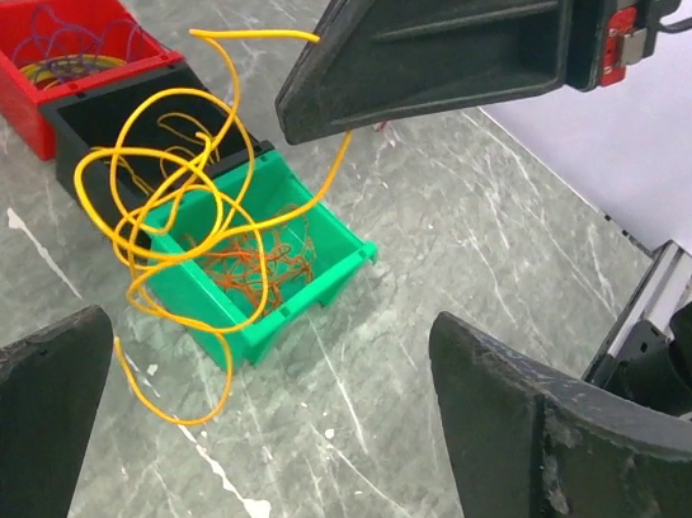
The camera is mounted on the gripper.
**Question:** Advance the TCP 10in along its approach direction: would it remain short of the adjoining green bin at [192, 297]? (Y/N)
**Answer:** N

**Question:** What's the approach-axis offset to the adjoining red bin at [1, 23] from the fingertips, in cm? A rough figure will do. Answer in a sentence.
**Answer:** The along-axis distance from the fingertips to the adjoining red bin at [1, 23] works out to 36cm.

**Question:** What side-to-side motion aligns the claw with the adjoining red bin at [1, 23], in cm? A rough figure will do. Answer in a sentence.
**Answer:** For the fingers to line up with the adjoining red bin at [1, 23], the hand should shift 24cm to the left.

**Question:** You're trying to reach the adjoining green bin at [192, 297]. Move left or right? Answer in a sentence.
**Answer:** The adjoining green bin at [192, 297] lies to the gripper's left.

